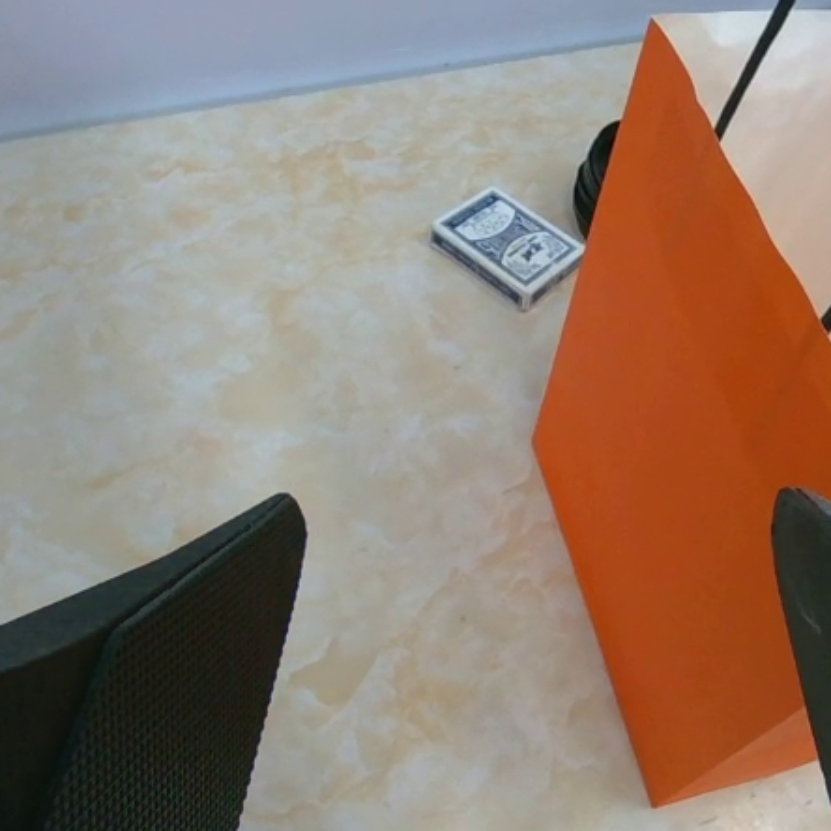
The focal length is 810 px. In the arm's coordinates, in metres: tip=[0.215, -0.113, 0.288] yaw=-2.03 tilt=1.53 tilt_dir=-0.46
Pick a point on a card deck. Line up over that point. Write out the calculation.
Card deck: pixel (508, 246)
Where the gripper would land: (467, 814)
Offset right in the picture ≈ 0.006 m
Offset up in the picture ≈ 0.351 m
Picture right, in the arm's axes = (cos(yaw), sin(yaw)) = (cos(-2.03), sin(-2.03)) = (-0.443, -0.896)
Picture up, in the arm's axes = (-sin(yaw), cos(yaw)) = (0.896, -0.443)
Move = offset right × picture right + offset up × picture up = 0.006 × (-0.443, -0.896) + 0.351 × (0.896, -0.443) = (0.312, -0.161) m
Target = tip + move = (0.215, -0.113) + (0.312, -0.161) = (0.527, -0.274) m
Distance to move = √(0.312² + (-0.161)²) = 0.351 m
Lined up before the move (within 0.02 m)? 0.351 ≥ 0.02, so no
